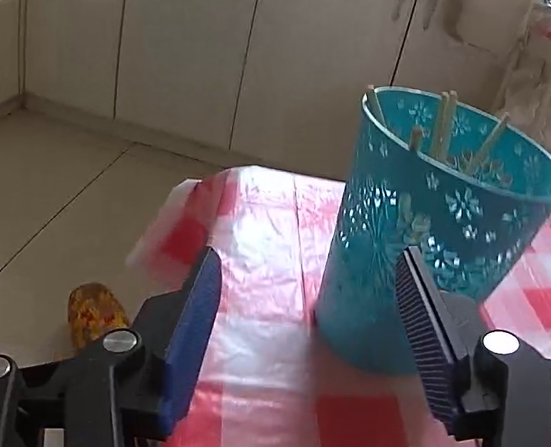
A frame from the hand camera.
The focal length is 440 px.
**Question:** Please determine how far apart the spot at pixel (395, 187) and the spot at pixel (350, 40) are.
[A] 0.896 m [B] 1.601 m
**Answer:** [A]

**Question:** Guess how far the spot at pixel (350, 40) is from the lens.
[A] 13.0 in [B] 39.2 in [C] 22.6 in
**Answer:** [B]

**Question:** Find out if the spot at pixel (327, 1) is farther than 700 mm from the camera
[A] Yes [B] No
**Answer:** [A]

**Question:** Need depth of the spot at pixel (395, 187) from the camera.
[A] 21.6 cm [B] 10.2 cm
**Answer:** [A]

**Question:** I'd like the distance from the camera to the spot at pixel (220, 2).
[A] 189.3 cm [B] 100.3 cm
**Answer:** [B]

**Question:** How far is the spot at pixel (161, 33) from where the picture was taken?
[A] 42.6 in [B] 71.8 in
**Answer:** [A]

